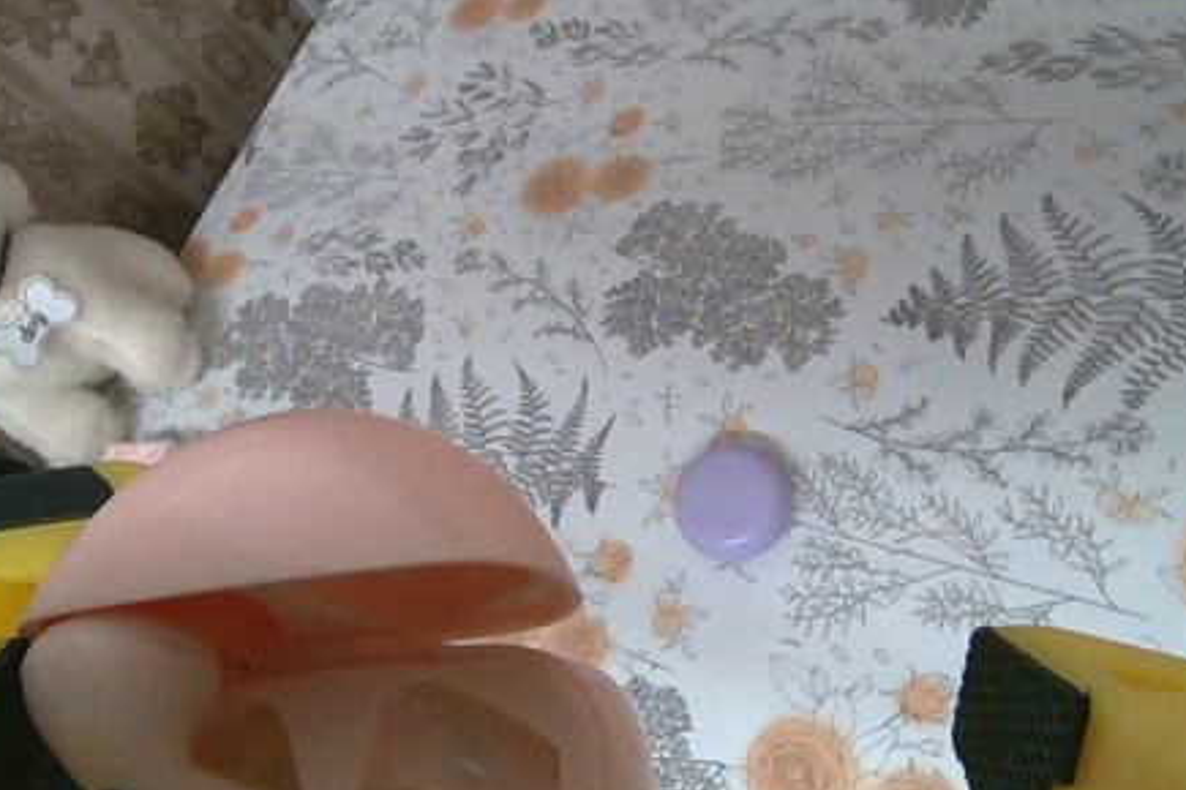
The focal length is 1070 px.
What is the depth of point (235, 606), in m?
0.08
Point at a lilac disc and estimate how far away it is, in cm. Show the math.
Position in the image: (737, 494)
Edges: (677, 505), (792, 505)
Size in pixels = 792 - 677 = 115 px
Real size ≈ 4.7 cm
Depth = focal length · real size / size in pixels = 1070 · 4.7 / 115 = 43.7 cm
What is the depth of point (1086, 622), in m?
0.38
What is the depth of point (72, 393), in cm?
65.7
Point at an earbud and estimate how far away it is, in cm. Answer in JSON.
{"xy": [118, 685], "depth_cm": 8.1}
